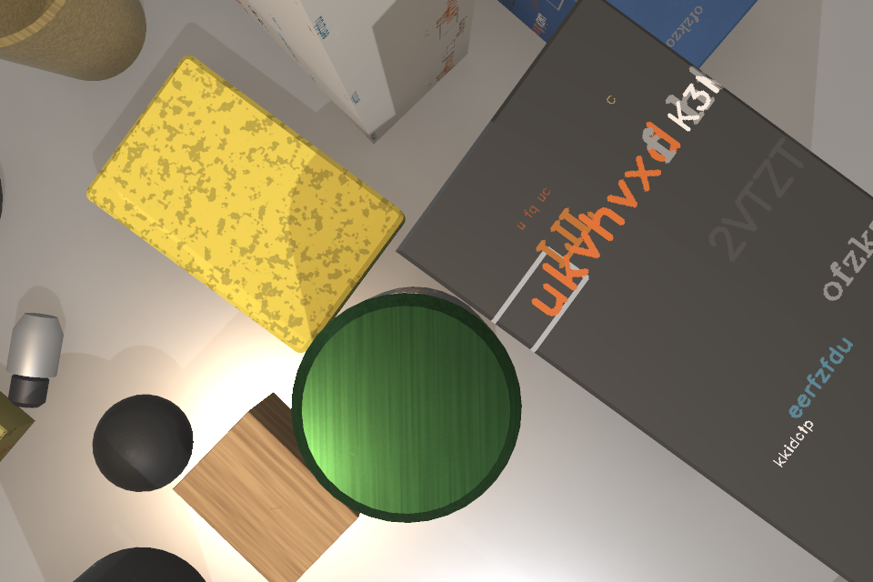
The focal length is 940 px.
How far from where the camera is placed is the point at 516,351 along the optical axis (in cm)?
40.7

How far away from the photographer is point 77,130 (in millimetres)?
405

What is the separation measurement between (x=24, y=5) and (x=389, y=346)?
22.3 cm

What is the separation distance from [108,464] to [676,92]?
0.916 ft

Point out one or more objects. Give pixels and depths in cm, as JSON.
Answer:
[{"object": "can", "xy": [406, 406], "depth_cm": 29.7}, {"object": "sponge", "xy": [245, 205], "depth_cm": 38.1}]

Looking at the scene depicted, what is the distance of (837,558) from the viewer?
7.28 inches

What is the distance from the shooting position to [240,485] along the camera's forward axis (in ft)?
1.160

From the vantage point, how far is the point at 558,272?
0.184 m

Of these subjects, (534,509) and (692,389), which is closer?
(692,389)

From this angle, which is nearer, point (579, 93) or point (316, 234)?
point (579, 93)

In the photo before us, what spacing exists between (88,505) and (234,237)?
0.137 meters

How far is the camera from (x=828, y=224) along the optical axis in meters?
0.183

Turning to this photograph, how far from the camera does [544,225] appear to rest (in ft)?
0.602

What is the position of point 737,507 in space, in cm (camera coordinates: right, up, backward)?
(13.1, -9.4, -40.9)

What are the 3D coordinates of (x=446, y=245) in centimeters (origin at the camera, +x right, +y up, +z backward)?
(0.2, 0.9, -18.4)

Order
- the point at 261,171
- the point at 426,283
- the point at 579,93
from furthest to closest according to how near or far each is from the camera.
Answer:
the point at 426,283
the point at 261,171
the point at 579,93

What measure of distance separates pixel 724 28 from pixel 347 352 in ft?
0.577

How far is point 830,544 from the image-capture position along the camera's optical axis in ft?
0.606
